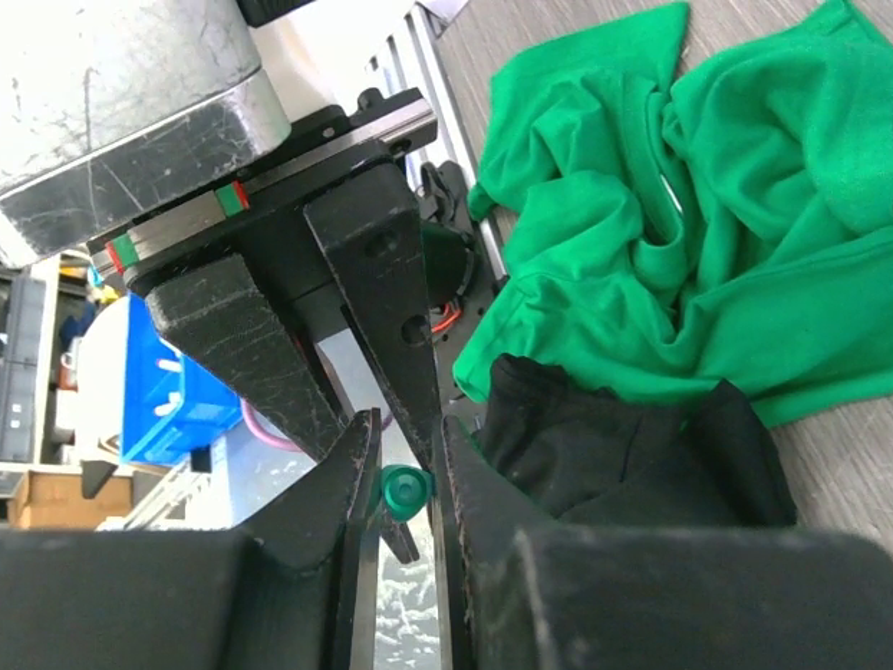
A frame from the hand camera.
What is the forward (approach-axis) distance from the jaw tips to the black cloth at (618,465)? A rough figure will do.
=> 57 mm.
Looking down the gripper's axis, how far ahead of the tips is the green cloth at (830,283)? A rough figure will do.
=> 107 mm.
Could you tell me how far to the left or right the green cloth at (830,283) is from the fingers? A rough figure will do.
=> 178 mm to the right.
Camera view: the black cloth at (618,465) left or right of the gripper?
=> Right.
